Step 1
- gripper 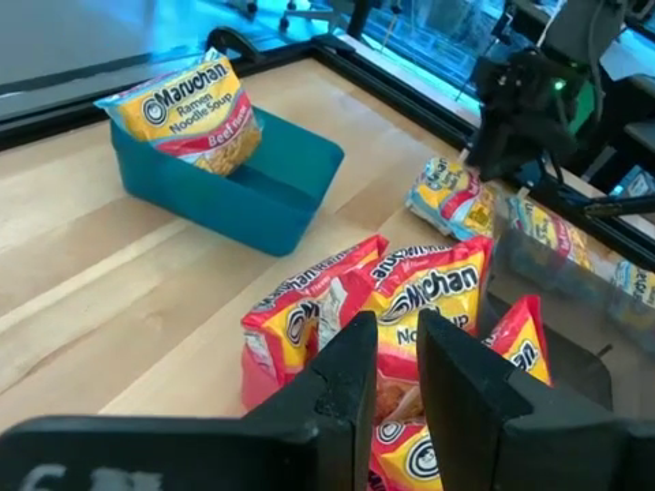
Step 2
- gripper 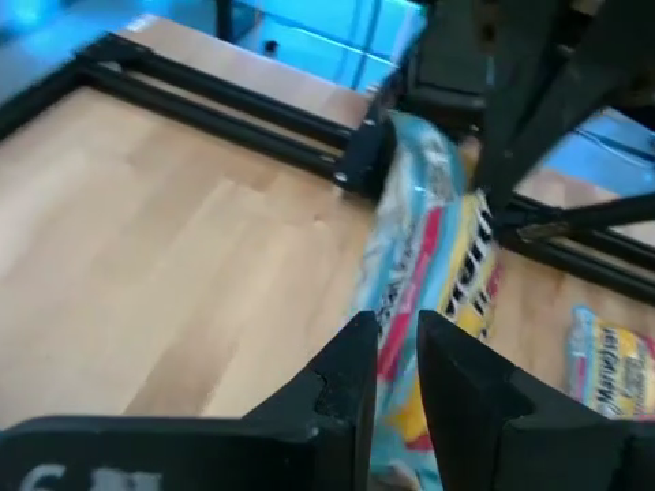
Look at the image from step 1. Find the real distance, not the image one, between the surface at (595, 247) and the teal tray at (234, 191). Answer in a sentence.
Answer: Taking depth into account, the surface at (595, 247) and the teal tray at (234, 191) are 53.9 centimetres apart.
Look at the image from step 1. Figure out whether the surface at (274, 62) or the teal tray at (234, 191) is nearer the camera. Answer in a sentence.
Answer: Looking at the teal tray at (234, 191) and the surface at (274, 62), the camera sits closer to the teal tray at (234, 191).
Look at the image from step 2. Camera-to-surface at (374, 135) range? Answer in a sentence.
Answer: The depth at the surface at (374, 135) is 49.2 centimetres.
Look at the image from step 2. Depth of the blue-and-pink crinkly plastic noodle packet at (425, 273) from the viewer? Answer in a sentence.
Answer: The distance between the lens and the blue-and-pink crinkly plastic noodle packet at (425, 273) is 13.6 centimetres.
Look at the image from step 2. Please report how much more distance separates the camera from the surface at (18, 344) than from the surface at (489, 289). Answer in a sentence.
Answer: The additional distance from the camera to the surface at (18, 344), beyond the surface at (489, 289), is 18.0 centimetres.
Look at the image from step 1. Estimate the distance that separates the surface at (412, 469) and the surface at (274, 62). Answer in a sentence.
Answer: The surface at (412, 469) and the surface at (274, 62) are 61.8 centimetres apart.
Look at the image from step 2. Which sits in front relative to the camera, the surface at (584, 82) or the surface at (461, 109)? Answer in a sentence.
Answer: Of the surface at (584, 82) and the surface at (461, 109), the one in front from the camera's view is the surface at (584, 82).
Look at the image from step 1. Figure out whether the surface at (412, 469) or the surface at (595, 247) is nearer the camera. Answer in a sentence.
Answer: Of the surface at (595, 247) and the surface at (412, 469), nearest the camera position is the surface at (412, 469).
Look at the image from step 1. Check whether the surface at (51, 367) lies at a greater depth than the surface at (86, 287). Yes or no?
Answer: No.
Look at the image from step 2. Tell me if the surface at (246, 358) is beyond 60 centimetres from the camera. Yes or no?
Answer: No.
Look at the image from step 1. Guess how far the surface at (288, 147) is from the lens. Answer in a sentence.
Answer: Looking through the camera, the surface at (288, 147) is about 49.3 centimetres away.
